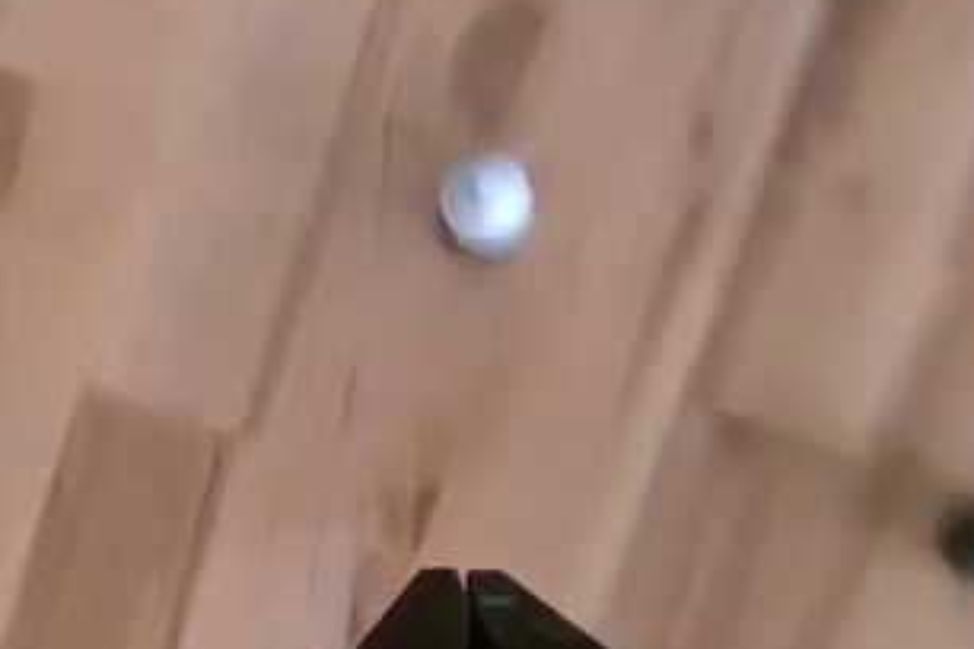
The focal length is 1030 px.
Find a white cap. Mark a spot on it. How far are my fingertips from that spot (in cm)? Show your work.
Where the fingertips would meet: pixel (475, 607), depth ≈ 10.9 cm
White cap: pixel (485, 202), depth ≈ 20.1 cm
Ahead = object depth - fingertip depth = 20.1 - 10.9 = 9.2 cm
Right of the fingertips ≈ 1.1 cm
Down from the fingertips ≈ -6.3 cm
Straight-line distance = √(ahead² + right² + down²) = √(9.2² + 1.1² + (-6.3)²) = 11.2 cm
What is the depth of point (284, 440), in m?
0.242
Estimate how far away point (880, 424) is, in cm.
23.5
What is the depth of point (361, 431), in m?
0.241
